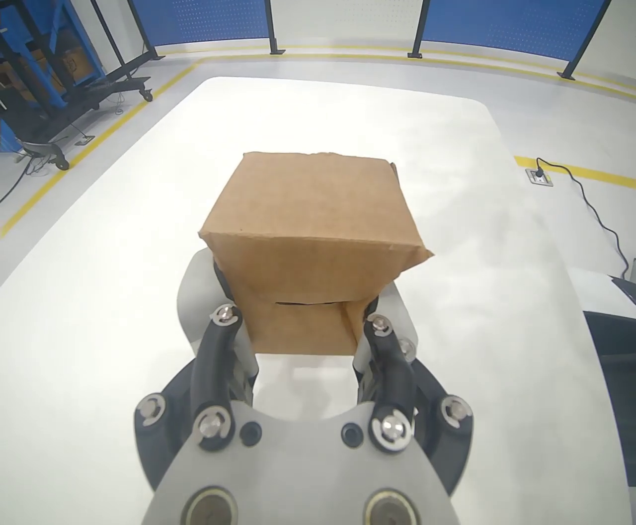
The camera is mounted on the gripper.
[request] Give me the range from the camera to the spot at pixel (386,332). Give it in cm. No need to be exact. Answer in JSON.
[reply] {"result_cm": 9}
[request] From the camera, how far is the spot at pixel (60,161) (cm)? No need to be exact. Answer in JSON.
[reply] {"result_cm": 140}
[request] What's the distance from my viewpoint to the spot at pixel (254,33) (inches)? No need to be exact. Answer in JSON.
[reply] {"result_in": 92}
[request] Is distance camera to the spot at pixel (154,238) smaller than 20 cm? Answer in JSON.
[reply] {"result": false}
